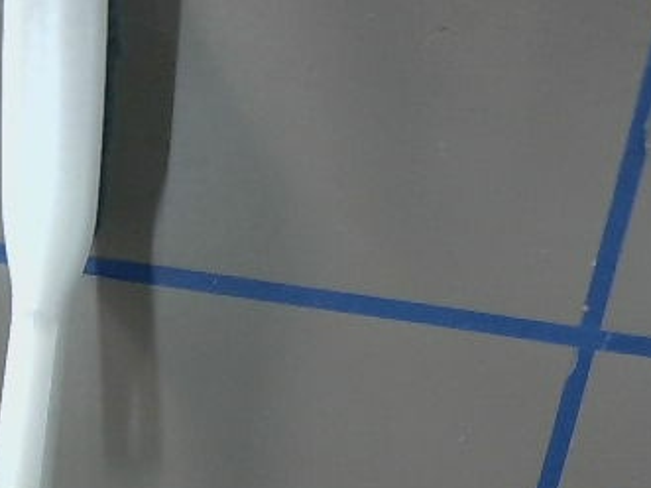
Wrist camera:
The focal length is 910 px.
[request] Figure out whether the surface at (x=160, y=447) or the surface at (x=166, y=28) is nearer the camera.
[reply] I'd say the surface at (x=166, y=28).
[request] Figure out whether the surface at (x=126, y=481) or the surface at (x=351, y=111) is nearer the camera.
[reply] I'd say the surface at (x=351, y=111).
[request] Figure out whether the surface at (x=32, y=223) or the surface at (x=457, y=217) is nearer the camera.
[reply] I'd say the surface at (x=32, y=223).
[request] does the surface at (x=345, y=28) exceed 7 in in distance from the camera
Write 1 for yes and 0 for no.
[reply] 1
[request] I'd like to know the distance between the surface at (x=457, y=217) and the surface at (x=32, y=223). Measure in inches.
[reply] roughly 7.2 in
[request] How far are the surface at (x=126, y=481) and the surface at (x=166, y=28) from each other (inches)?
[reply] 8.7 in or so.
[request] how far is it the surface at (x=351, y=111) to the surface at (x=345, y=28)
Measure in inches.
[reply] roughly 1.4 in
